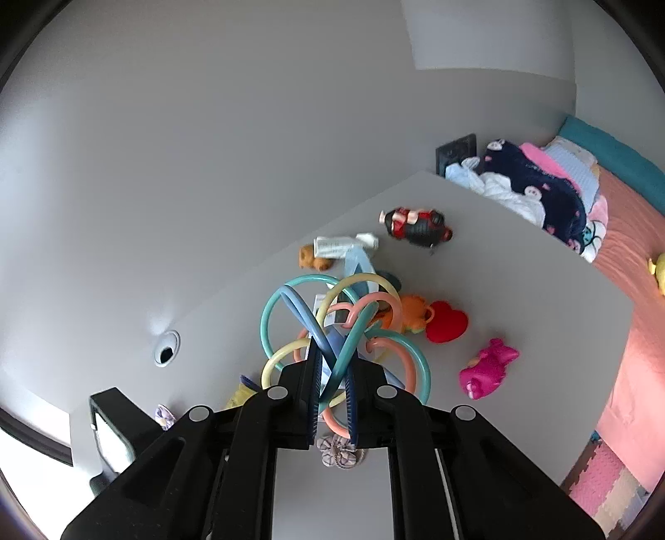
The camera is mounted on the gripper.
Comparing the spot at <181, 109> and the spot at <485, 261>, the smaller distance from the camera belongs to the spot at <181, 109>.
Comparing the spot at <363, 81> and the spot at <469, 330>, the smaller distance from the camera belongs to the spot at <469, 330>.
Comparing the spot at <413, 296> and the spot at <204, 356>, the smaller distance from the camera belongs to the spot at <413, 296>.
The z-distance from the camera to the spot at <253, 389> is 25.9 centimeters.
The distance of the spot at <469, 330> from the spot at <181, 109> is about 41.5 centimeters.
